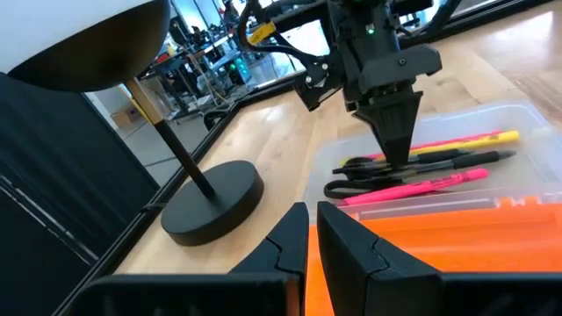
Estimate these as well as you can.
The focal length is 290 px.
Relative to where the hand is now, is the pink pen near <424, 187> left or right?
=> right
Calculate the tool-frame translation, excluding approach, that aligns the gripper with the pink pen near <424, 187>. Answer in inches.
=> right: 4.8; down: 2.4
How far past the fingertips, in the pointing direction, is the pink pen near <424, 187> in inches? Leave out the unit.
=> 5.8
